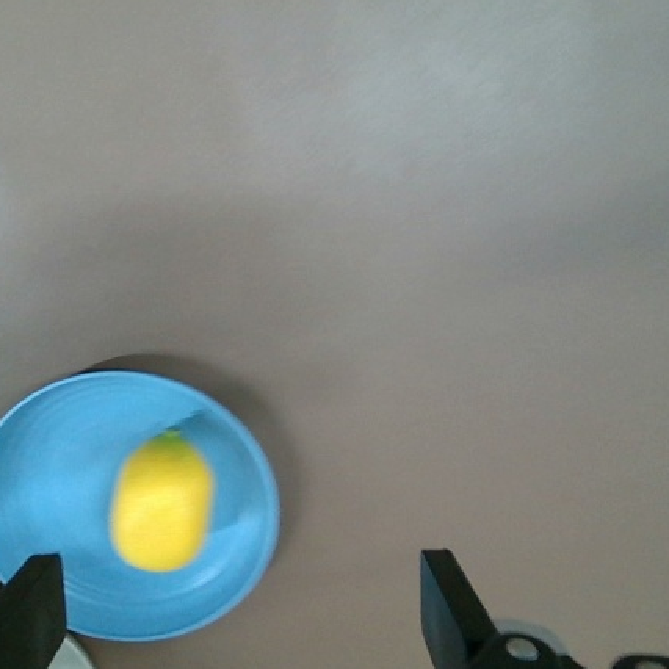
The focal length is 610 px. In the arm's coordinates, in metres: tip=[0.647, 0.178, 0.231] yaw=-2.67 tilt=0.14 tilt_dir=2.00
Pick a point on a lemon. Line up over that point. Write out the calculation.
Lemon: at (163, 494)
Spot straight below the gripper: (265, 336)
Error right in the image ≈ -0.061 m
Error up in the image ≈ -0.081 m
Image right, in the arm's axes = (cos(yaw), sin(yaw)) = (cos(-2.67), sin(-2.67)) = (-0.891, -0.454)
Image up, in the arm's axes = (-sin(yaw), cos(yaw)) = (0.454, -0.891)
Move = error right × image right + error up × image up = -0.061 × (-0.891, -0.454) + (-0.081) × (0.454, -0.891) = (0.018, 0.100) m
Goal = tip + move = (0.647, 0.178) + (0.018, 0.100) = (0.665, 0.278) m
Distance to move = √(0.018² + 0.100²) = 0.102 m
Lined up before the move (within 0.02 m)? 0.102 ≥ 0.02, so no
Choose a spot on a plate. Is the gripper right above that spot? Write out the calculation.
Plate: at (52, 458)
Spot straight below the gripper: (265, 336)
Error right in the image ≈ -0.144 m
Error up in the image ≈ -0.079 m
Image right, in the arm's axes = (cos(yaw), sin(yaw)) = (cos(-2.67), sin(-2.67)) = (-0.891, -0.454)
Image up, in the arm's axes = (-sin(yaw), cos(yaw)) = (0.454, -0.891)
Move = error right × image right + error up × image up = -0.144 × (-0.891, -0.454) + (-0.079) × (0.454, -0.891) = (0.092, 0.136) m
Goal = tip + move = (0.647, 0.178) + (0.092, 0.136) = (0.739, 0.314) m
Distance to move = √(0.092² + 0.136²) = 0.164 m
Lined up (within 0.02 m)? 0.164 ≥ 0.02, so no
